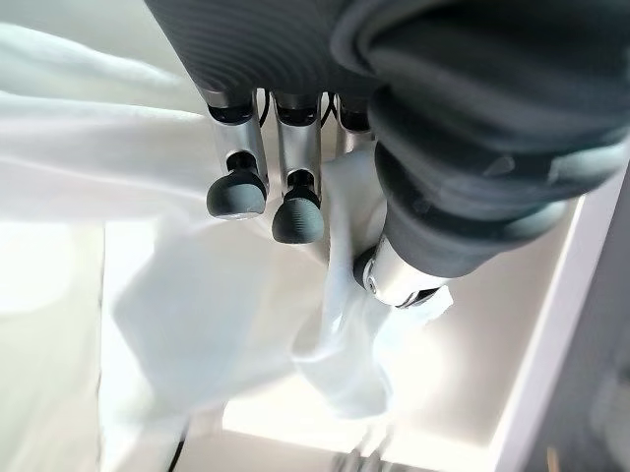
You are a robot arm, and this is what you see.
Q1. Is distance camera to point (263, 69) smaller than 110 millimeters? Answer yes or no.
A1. Yes.

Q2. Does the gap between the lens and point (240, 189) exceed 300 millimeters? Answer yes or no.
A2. No.

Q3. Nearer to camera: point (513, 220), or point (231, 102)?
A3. point (513, 220)

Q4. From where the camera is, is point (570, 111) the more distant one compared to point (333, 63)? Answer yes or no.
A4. No.

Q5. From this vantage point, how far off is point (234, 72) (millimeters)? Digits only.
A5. 77

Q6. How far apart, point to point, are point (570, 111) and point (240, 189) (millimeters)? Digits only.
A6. 105

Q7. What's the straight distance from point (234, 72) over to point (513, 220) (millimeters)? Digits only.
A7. 75

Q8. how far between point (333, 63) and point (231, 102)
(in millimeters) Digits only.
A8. 52

